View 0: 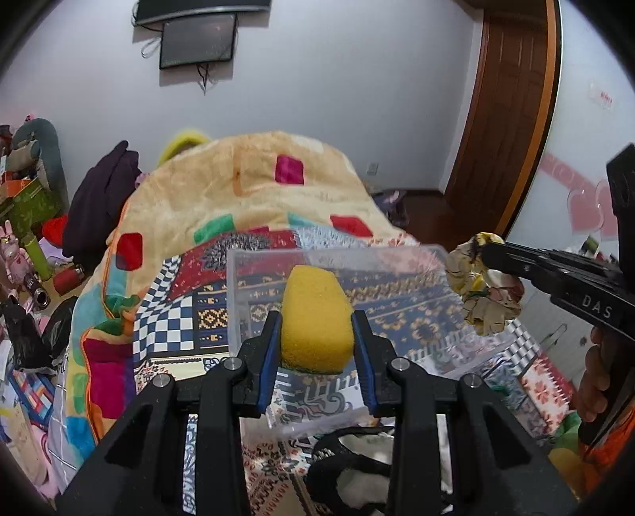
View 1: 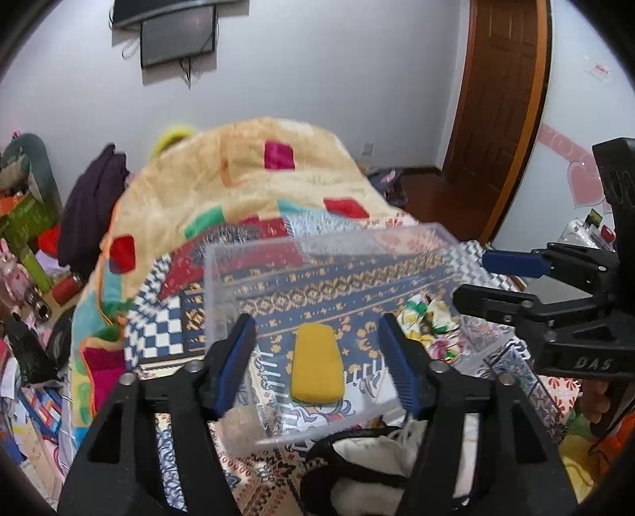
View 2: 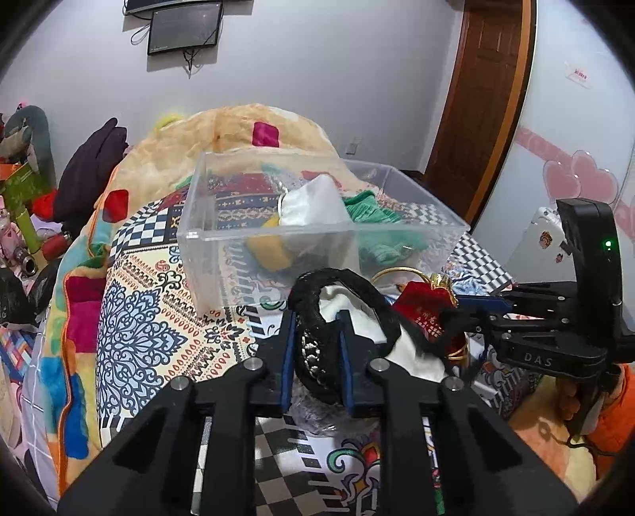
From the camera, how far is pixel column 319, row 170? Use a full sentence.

The range from the camera to pixel column 319, row 170 is 302 millimeters.

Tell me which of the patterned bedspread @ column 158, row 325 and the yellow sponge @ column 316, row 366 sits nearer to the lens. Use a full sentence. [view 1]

Of the two, the patterned bedspread @ column 158, row 325 and the yellow sponge @ column 316, row 366, the one nearest the camera is the yellow sponge.

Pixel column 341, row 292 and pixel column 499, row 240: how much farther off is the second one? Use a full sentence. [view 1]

The depth offset of pixel column 499, row 240 relative to pixel column 341, row 292 is 821 millimeters.

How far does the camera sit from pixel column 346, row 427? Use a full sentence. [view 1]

The distance between the camera and pixel column 346, row 427 comes out to 103 millimeters.

